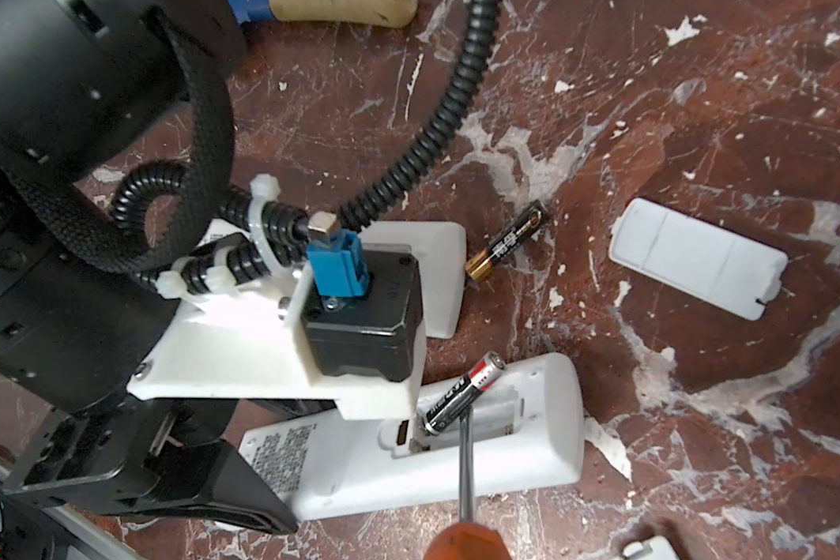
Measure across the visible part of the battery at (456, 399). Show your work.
Physical size ≈ 4.2 cm
Edge pixels: (425, 430), (501, 358)
Apparent size = √((501 − 425)² + (430 − 358)²) = 105 px
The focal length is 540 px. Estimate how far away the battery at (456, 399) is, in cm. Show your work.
Distance from the camera = focal length × physical size / apparent size = 540 × 4.2 / 105 = 21.6 cm
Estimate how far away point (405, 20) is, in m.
0.267
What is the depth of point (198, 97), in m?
0.126
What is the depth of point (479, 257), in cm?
24.0
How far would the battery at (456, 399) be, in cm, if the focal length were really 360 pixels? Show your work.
Distance from the camera = focal length × physical size / apparent size = 360 × 4.2 / 105 = 14.4 cm
